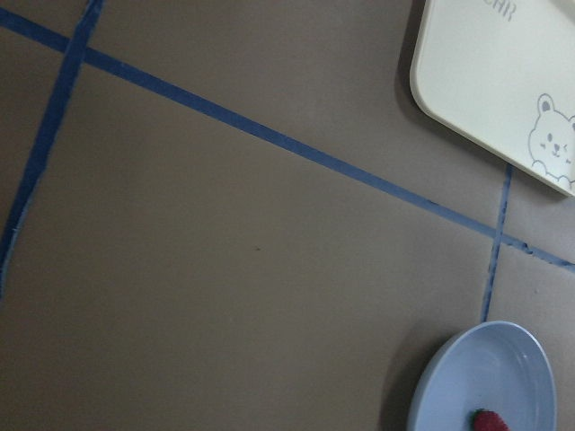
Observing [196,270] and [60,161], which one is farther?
[196,270]

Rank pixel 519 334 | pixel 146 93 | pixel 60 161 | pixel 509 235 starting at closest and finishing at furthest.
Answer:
1. pixel 60 161
2. pixel 146 93
3. pixel 519 334
4. pixel 509 235

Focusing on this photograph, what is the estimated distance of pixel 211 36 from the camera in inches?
11.19

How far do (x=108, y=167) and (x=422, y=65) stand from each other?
27.9 cm

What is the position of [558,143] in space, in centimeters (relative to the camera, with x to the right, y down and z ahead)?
(30.7, -8.5, 47.3)

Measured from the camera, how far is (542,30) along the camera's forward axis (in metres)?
0.462

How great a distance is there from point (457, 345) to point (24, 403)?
0.338m

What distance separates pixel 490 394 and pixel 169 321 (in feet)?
1.083

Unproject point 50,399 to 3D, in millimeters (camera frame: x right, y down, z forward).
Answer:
(-135, 104, 237)

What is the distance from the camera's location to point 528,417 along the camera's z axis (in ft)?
1.418

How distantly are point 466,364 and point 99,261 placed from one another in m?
0.337

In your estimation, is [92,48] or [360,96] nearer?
[92,48]

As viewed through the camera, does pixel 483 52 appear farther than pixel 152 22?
Yes

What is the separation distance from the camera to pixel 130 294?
0.259m

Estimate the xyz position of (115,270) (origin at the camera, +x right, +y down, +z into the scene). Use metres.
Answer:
(-0.105, 0.032, 0.255)

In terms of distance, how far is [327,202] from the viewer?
327 mm

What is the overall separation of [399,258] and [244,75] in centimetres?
19.7

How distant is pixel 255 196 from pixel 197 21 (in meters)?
0.123

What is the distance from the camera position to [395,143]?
0.361 m

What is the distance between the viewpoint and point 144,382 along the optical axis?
0.262 m

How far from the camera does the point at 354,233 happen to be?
33.9cm

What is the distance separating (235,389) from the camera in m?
0.290

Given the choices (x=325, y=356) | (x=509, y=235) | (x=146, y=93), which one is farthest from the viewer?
(x=509, y=235)
